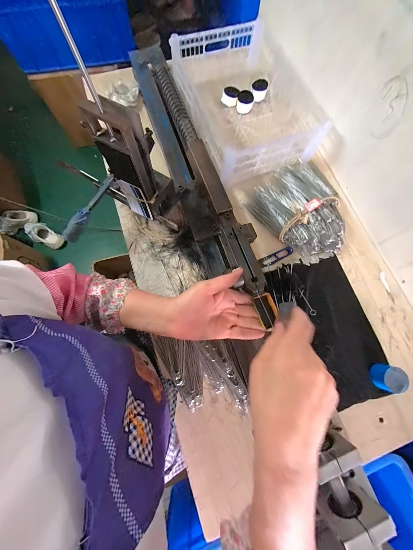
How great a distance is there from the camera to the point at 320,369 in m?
0.18

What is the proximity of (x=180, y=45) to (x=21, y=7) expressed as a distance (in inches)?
37.59

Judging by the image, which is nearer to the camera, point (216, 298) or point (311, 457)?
point (311, 457)

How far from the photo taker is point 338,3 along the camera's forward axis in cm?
38.7

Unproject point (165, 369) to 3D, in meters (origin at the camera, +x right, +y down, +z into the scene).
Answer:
(-0.084, 0.195, 0.401)

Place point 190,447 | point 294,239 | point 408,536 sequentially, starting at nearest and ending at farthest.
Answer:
1. point 190,447
2. point 294,239
3. point 408,536

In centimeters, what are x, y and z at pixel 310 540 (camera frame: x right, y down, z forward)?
(8.0, 20.6, 15.1)

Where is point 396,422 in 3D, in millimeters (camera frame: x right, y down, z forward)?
(395, 308, 404)

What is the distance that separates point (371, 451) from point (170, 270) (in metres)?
0.56

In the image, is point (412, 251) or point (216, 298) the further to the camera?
point (412, 251)

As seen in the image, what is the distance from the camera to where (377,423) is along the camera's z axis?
400mm

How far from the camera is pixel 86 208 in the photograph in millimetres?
406

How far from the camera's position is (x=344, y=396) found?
0.40m

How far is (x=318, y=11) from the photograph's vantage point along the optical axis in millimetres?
423

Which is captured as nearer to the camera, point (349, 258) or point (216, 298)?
point (216, 298)

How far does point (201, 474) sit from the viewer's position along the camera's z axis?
0.37m

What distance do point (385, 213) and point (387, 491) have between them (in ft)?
2.72

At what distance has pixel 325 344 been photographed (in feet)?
1.42

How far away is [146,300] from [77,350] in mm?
111

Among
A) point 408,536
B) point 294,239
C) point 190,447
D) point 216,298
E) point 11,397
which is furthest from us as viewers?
point 408,536

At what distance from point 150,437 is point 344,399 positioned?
391mm

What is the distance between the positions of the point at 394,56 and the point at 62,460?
71.2cm

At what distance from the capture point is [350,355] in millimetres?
424
